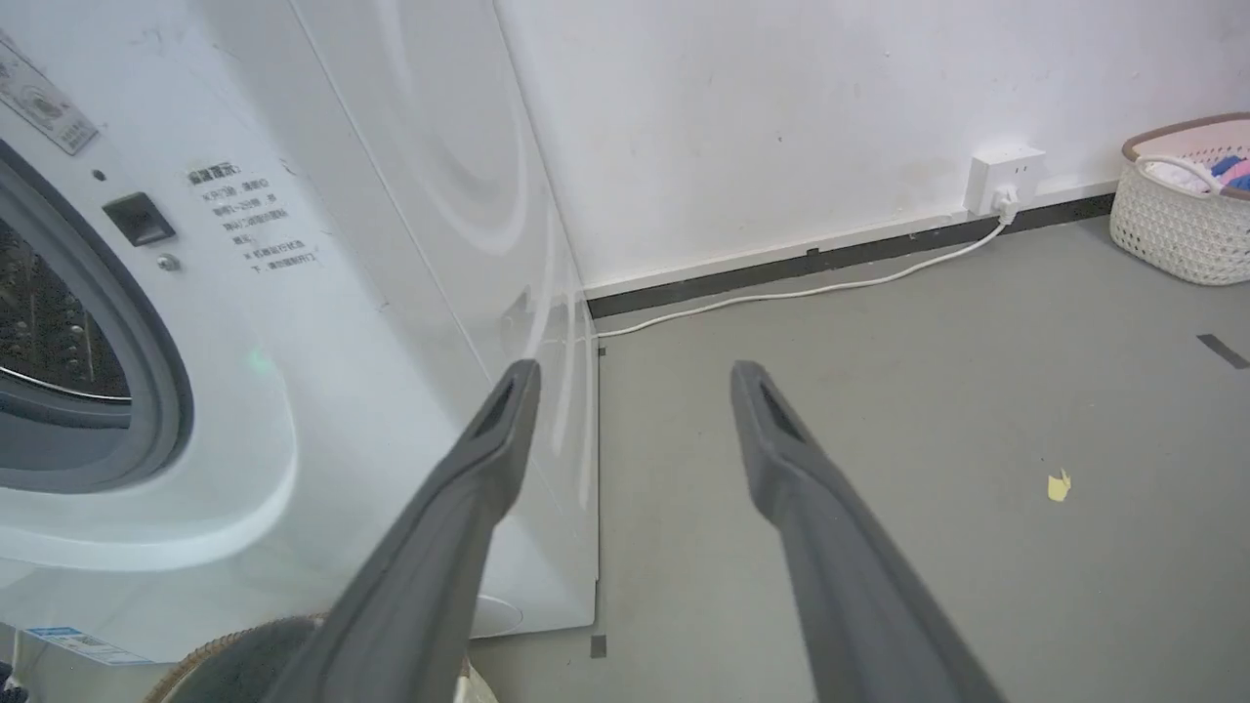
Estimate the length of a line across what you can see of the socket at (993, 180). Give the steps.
Physical span ~ 10.9 cm
Endpoints: (968, 180), (1040, 180)
Span in the image = 1040 - 968 = 72 px
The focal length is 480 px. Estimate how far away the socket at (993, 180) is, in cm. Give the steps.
Distance from the camera = focal length * physical span / span in the image = 480 * 10.9 / 72 = 72.7 cm
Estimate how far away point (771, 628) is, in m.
0.451
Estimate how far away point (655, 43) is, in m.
0.613
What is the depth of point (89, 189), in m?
0.200
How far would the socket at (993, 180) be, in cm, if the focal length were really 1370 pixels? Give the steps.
Distance from the camera = focal length * physical span / span in the image = 1370 * 10.9 / 72 = 207.4 cm
